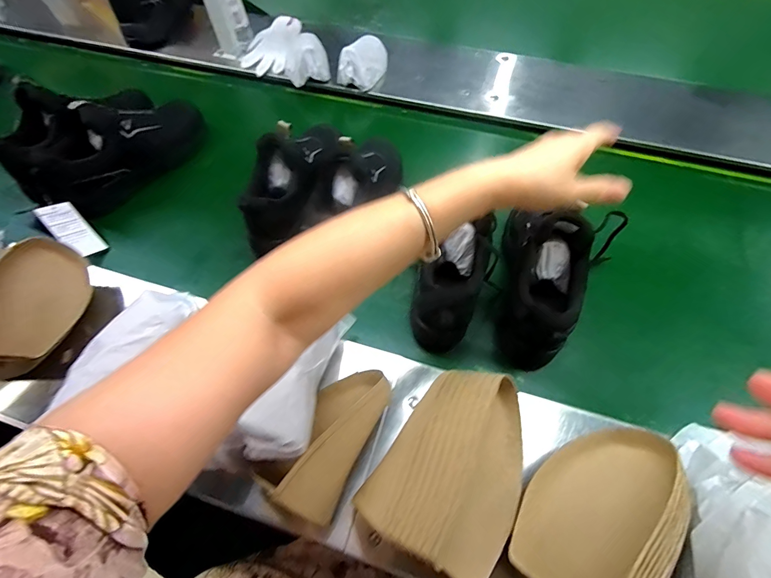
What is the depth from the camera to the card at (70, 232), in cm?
63.4
